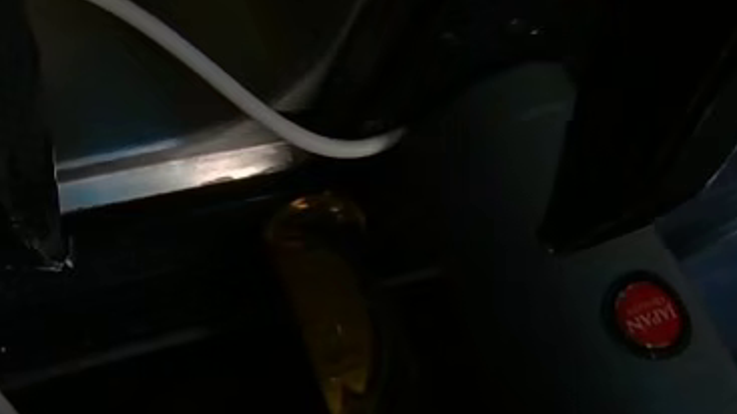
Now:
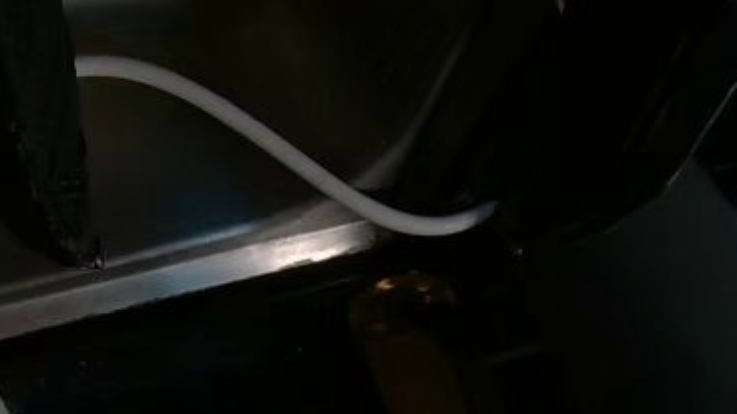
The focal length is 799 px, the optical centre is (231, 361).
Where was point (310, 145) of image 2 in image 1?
[233, 65]
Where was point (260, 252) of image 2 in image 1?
[183, 167]
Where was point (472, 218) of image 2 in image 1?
[383, 142]
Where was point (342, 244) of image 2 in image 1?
[261, 163]
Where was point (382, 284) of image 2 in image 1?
[297, 203]
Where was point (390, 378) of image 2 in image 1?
[301, 292]
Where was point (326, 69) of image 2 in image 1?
out of view
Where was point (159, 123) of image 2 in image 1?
[88, 36]
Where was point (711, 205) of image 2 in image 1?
hidden
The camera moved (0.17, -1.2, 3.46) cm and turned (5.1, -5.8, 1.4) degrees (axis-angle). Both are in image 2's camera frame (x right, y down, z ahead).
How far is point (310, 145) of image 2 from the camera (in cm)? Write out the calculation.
Match in image 1: (233, 65)
Lens distortion: small
With the camera's turn undone = (233, 65) rotated by (-5.1, 5.8, -1.4) degrees = (307, 141)
Parallax in y = 141 - 145 = -4 px, too small to triangulate
Depth ≈ 44.3 cm
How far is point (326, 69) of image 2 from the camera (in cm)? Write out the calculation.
Match in image 1: out of view, so can't triangulate
Depth ≈ 43.5 cm
